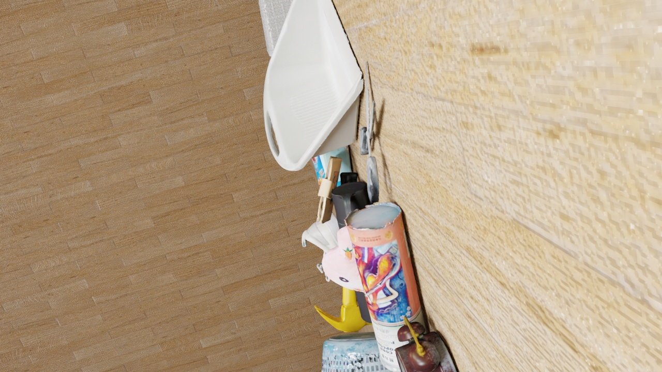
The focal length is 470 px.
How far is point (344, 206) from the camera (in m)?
0.770
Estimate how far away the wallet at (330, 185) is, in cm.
82.4
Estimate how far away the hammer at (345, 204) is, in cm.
87.6
